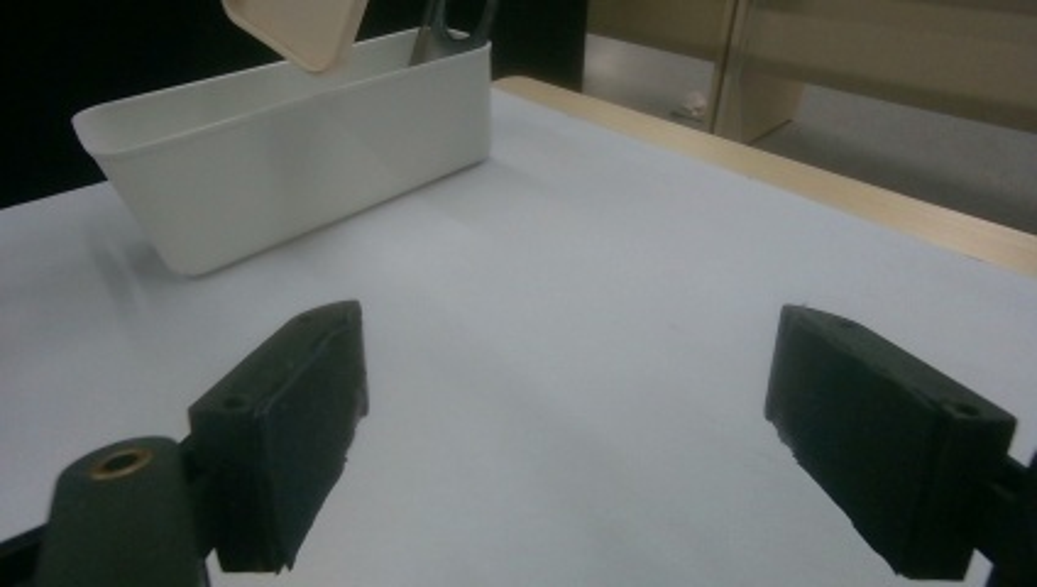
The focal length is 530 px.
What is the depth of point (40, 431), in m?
0.258
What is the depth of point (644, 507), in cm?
21.5
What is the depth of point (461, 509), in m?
0.218
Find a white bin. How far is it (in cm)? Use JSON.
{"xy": [243, 155], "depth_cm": 32.5}
